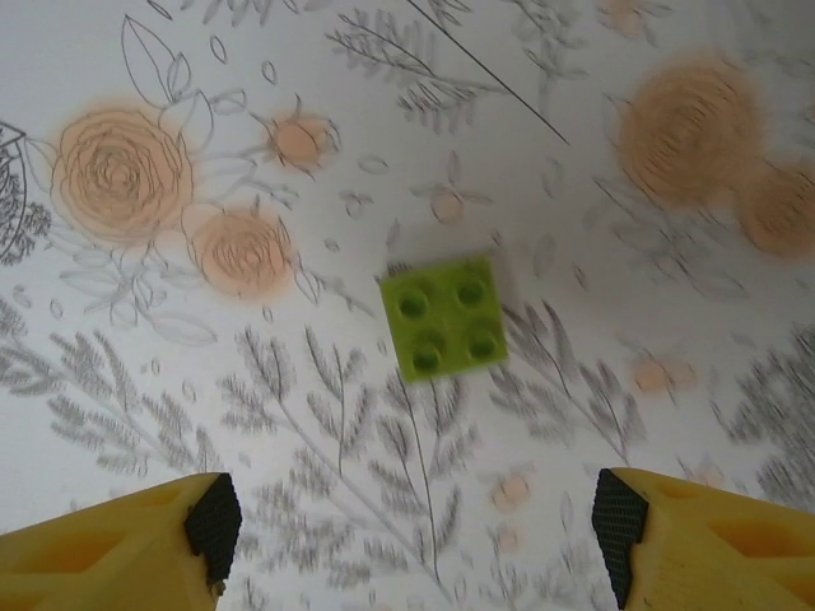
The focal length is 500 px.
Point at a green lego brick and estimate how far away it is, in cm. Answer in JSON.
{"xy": [442, 308], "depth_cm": 14.0}
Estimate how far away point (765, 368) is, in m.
0.169
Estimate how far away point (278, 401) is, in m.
0.163
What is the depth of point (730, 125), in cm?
15.3
